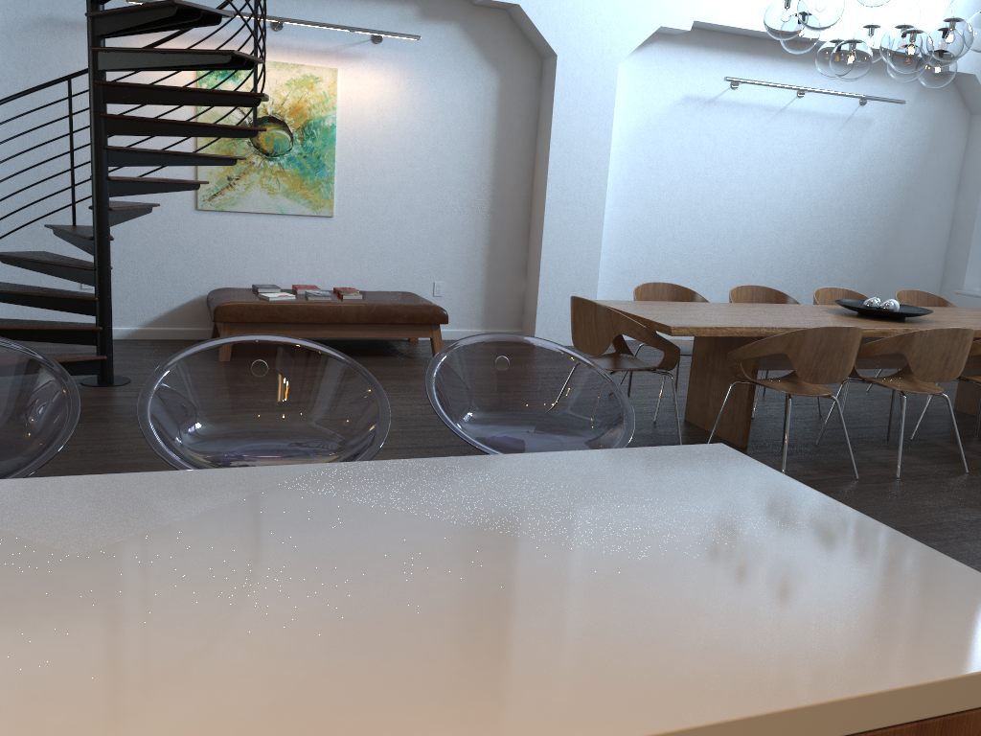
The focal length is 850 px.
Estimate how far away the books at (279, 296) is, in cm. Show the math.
Opposite edges: (259, 296), (295, 295)
Physical size ≈ 27.5 cm
Apparent size = √((295 - 259)² + (296 - 295)²) = 36 px
Distance from the camera = focal length × physical size / apparent size = 850 × 27.5 / 36 = 649.3 cm
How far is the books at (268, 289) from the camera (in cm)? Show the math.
Opposite edges: (251, 288), (281, 288)
Physical size ≈ 24.5 cm
Apparent size = 281 - 251 = 30 px
Distance from the camera = focal length × physical size / apparent size = 850 × 24.5 / 30 = 694.2 cm
